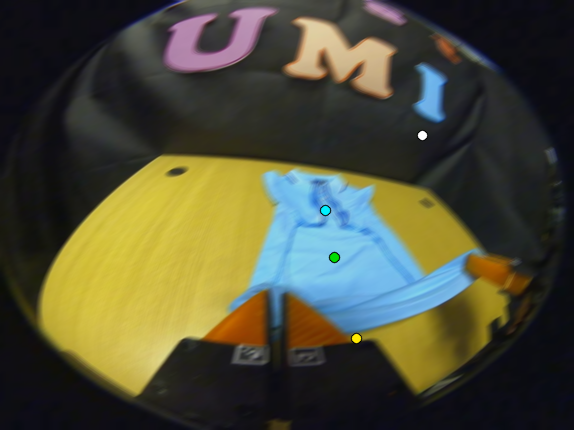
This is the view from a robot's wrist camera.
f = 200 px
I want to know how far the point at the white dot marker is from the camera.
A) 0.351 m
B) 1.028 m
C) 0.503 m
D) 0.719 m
C
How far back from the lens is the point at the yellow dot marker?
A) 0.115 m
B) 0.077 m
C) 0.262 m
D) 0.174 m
D
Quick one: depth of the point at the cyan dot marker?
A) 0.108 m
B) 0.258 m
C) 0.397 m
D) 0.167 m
C
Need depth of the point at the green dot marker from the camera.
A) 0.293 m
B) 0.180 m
A
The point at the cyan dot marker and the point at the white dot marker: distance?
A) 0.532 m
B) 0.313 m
A
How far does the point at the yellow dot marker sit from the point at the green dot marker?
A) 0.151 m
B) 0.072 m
A
